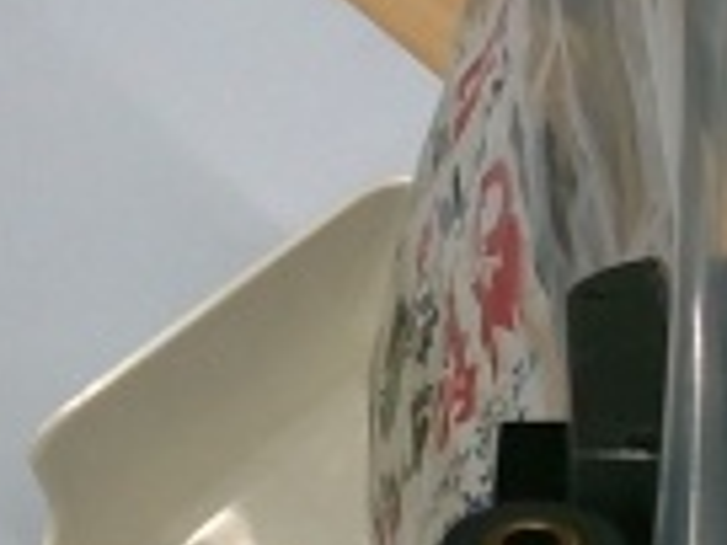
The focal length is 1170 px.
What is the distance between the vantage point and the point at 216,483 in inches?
13.88

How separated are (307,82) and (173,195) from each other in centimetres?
6.7

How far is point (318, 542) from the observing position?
352 mm

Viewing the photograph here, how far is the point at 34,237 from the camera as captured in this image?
41.0 cm

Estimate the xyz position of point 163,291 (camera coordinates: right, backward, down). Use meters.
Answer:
(-0.063, -0.399, 0.006)

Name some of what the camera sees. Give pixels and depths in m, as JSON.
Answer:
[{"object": "tray", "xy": [163, 499], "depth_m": 0.336}]

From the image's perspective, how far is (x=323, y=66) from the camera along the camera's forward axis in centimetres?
44.8

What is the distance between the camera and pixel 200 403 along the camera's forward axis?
319 millimetres

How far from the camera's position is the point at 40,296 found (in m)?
0.399

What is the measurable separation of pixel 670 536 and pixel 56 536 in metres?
0.252

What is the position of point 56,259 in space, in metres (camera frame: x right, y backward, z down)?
(-0.097, -0.406, -0.004)

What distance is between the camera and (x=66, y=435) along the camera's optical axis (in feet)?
0.929

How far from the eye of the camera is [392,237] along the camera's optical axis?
0.329 meters
